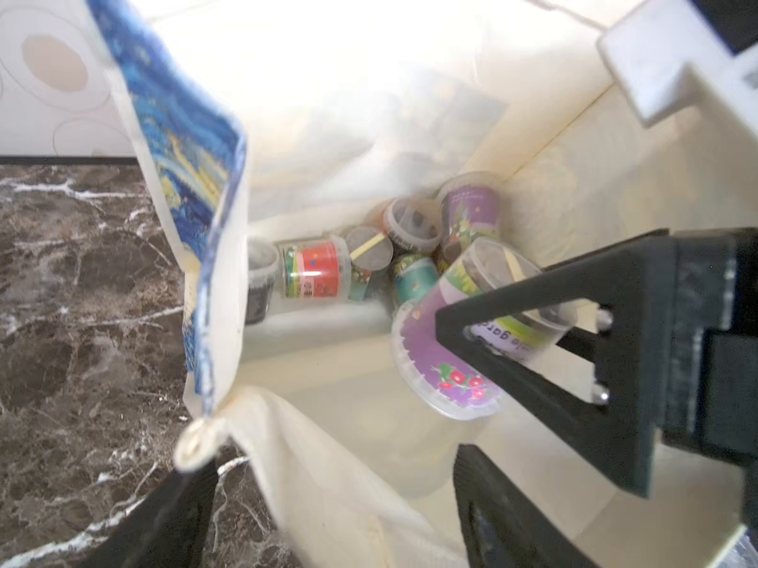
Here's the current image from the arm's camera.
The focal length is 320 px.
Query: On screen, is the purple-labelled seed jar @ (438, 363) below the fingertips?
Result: Nope.
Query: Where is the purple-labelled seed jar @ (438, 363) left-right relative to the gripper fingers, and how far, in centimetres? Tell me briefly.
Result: Approximately 5.0 cm to the right.
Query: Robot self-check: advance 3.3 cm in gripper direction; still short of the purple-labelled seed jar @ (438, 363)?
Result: yep
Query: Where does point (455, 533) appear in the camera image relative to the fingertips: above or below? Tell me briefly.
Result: In the camera image, point (455, 533) is below the fingertips.
